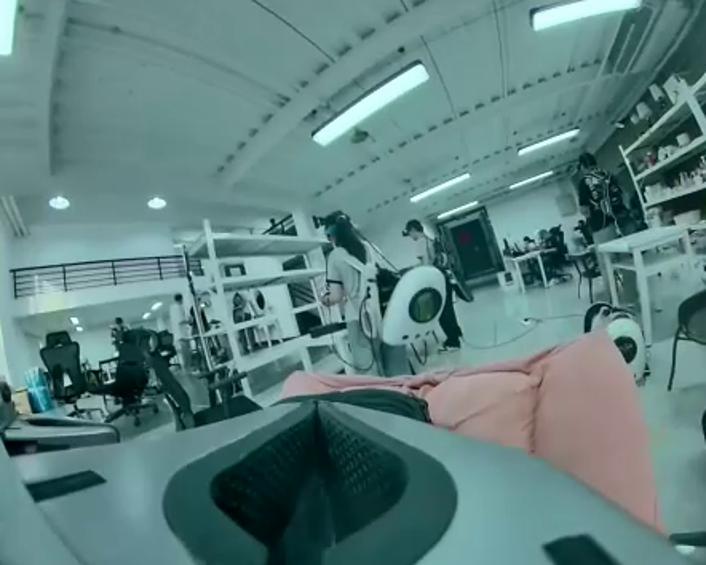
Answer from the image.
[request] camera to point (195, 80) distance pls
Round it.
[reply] 1.3 m or so.
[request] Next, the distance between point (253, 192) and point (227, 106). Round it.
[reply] The distance is about 1.5 m.
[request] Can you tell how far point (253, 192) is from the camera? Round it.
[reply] 3.2 m from the camera.
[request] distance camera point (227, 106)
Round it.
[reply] 1.7 m, roughly.
